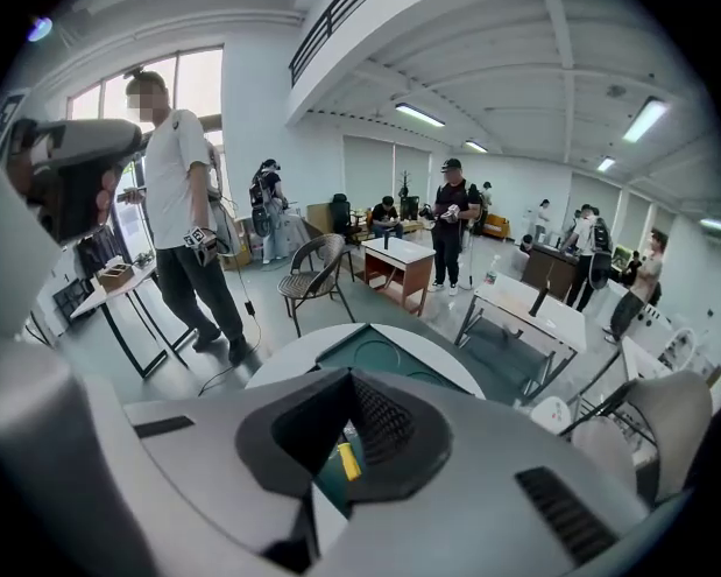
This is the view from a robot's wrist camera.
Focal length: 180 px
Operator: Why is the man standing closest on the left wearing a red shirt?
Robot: His shirt is actually white.
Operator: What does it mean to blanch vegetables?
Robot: Boil them briefly, then chill in ice water.
Operator: closer to camera: the point at x=386, y=353 or the spot at pixel x=438, y=203? Answer in a sentence.
Robot: Looking at the point at x=386, y=353 and the spot at pixel x=438, y=203, the camera sits closer to the point at x=386, y=353.
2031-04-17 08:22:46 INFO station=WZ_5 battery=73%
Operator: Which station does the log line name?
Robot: The log line names station WZ_5.
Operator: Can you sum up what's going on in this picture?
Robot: A wide fisheye view from a gripper shows a bright, white-walled room where several people stand or sit among tables, chairs and equipment.
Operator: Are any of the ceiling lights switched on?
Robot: Yes, several are lit.
Operator: depth of the spot at pixel x=239, y=181
Answer in a sentence.
Robot: The distance between the camera and the spot at pixel x=239, y=181 comes out to 8.6 feet.
